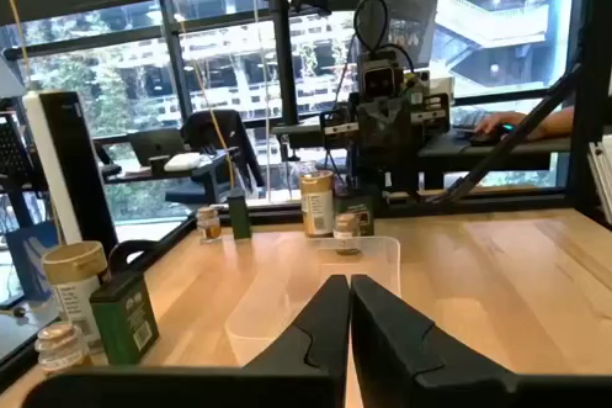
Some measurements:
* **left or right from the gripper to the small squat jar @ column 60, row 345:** Left
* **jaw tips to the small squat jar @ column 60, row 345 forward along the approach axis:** 20.9 cm
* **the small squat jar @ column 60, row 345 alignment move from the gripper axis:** 23.5 cm left, 17.6 cm down
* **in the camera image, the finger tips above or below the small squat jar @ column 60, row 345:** Above
